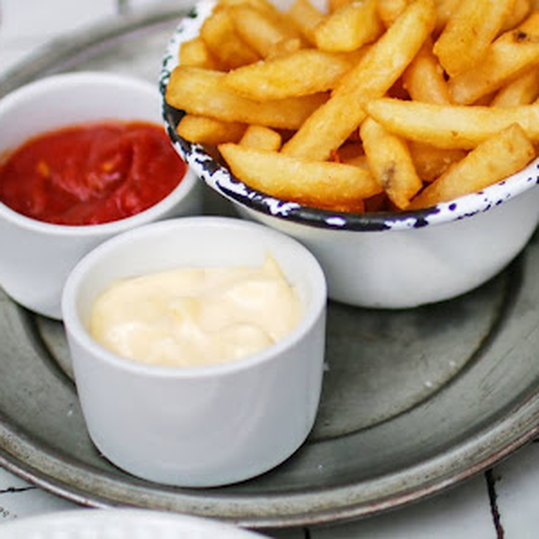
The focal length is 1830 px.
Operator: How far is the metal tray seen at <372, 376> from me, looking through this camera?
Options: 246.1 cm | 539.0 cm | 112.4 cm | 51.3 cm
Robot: 51.3 cm
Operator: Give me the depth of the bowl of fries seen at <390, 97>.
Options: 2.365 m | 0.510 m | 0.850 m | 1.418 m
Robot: 0.510 m
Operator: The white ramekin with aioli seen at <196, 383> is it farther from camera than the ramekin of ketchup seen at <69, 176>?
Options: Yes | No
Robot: No
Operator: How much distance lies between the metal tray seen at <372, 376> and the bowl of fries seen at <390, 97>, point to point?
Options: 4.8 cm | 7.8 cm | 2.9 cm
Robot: 7.8 cm
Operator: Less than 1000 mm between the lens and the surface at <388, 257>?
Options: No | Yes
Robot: Yes
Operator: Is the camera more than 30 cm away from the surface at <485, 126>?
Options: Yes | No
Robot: Yes
